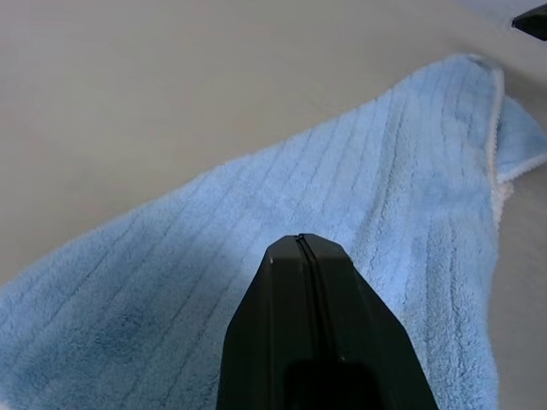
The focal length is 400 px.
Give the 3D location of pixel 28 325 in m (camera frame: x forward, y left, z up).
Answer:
(0.110, 0.071, -0.035)

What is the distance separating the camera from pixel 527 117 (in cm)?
29.4

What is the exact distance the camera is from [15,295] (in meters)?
0.11

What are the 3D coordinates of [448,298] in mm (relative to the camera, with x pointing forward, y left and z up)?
(163, -71, -38)

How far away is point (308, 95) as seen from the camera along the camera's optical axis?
26.2cm

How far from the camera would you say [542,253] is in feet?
0.72

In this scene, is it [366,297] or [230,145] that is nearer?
[366,297]

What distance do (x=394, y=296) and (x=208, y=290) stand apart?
0.250 feet

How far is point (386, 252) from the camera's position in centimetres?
17.7

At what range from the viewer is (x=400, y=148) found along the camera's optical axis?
9.16 inches

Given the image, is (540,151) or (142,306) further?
(540,151)

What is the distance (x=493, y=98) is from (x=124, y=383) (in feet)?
1.00

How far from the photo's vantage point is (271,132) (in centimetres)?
22.4

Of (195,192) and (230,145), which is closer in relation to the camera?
(195,192)

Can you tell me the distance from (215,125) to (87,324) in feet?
0.42

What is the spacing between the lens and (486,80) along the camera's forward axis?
12.51 inches

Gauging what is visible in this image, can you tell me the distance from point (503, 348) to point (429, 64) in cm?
26.2

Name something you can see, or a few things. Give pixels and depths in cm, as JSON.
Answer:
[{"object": "cloth", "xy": [387, 203], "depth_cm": 19.8}]
